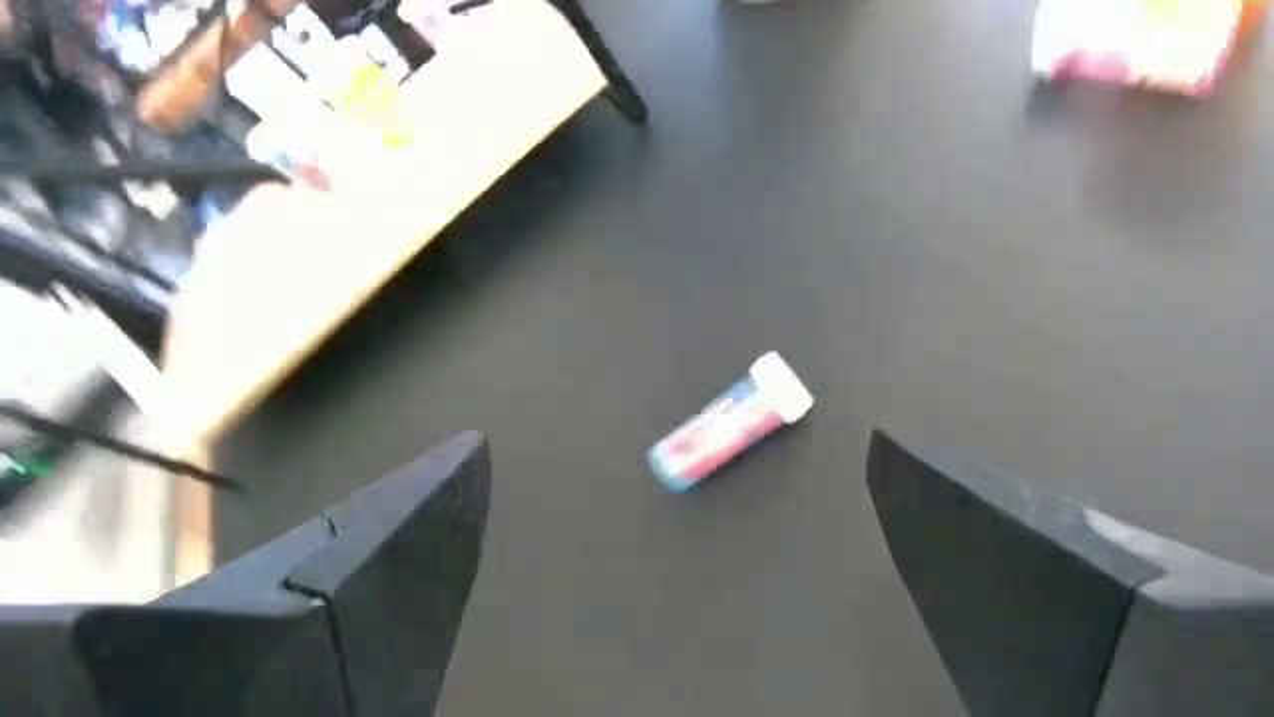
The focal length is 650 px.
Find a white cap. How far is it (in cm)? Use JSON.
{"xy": [785, 391], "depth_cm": 25.3}
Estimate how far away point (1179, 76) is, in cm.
24.6
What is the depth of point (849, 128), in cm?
32.8
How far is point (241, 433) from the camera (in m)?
0.49
